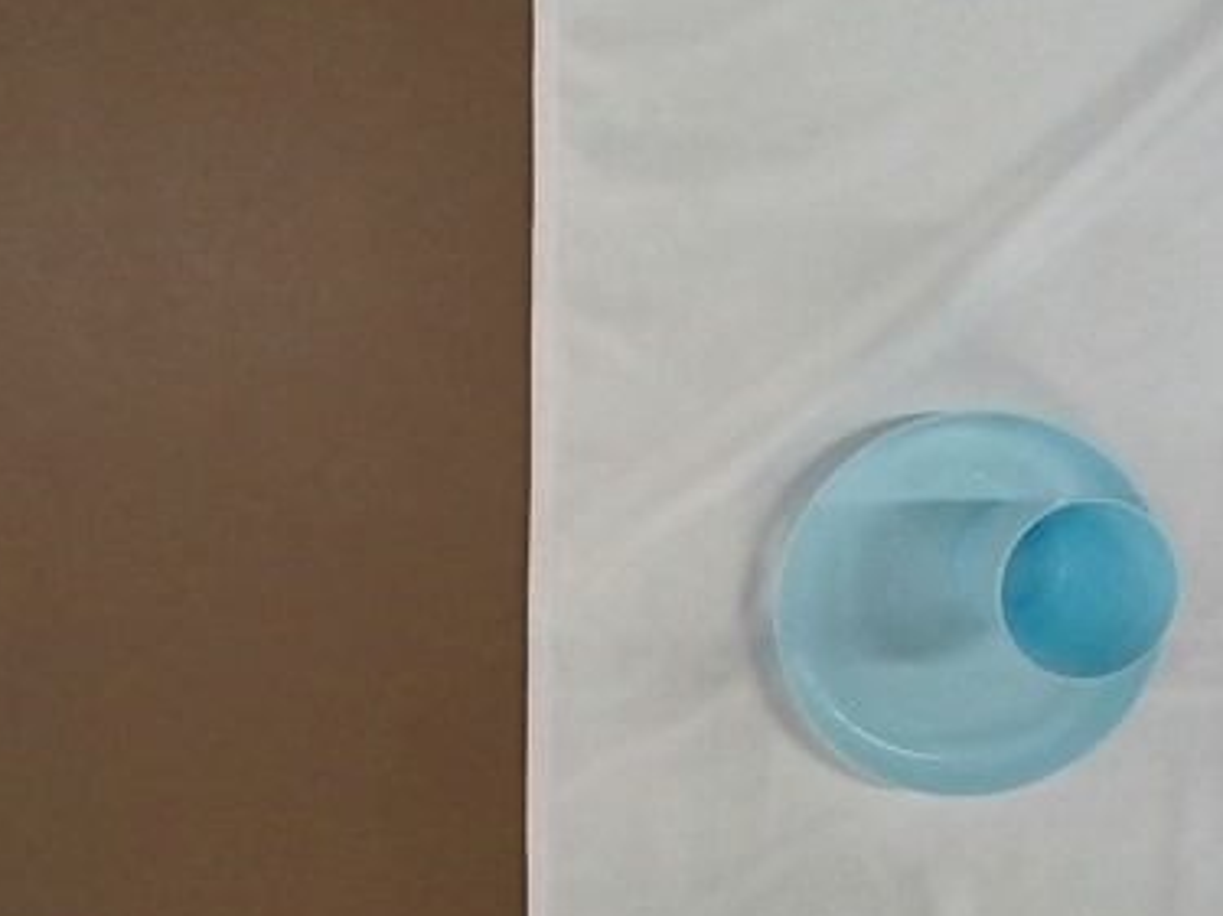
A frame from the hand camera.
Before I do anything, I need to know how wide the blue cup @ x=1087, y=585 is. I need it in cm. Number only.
9.4
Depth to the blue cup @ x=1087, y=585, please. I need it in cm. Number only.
57.6
